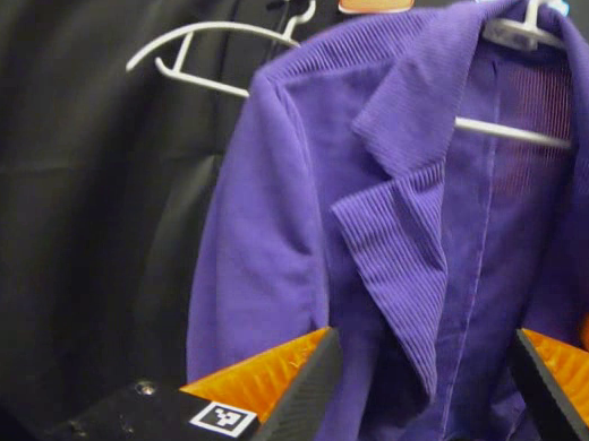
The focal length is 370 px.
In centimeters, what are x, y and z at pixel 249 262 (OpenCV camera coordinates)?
(-2.9, 3.0, 22.6)

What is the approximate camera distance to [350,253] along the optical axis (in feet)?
0.76

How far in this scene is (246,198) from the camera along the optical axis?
0.743 ft

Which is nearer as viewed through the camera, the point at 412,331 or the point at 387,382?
the point at 412,331

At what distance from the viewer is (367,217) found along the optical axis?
228 millimetres

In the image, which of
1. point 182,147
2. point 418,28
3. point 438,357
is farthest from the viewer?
point 182,147

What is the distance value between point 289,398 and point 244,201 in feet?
0.48

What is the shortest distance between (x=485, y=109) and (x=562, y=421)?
0.872ft

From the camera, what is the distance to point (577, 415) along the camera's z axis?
6.6cm

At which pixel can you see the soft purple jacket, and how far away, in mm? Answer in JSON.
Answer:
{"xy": [434, 226], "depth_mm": 223}

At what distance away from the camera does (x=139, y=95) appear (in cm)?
69.0

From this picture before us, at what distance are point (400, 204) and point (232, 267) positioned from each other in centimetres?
11.8

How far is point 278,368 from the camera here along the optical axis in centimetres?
12.9

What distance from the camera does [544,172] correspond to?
0.732 ft

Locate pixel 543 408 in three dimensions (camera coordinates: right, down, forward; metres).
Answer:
(0.071, 0.078, 0.086)

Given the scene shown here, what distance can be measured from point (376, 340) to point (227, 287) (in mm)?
115

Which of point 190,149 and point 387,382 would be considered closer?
point 387,382

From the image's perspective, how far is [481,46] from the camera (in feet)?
0.75
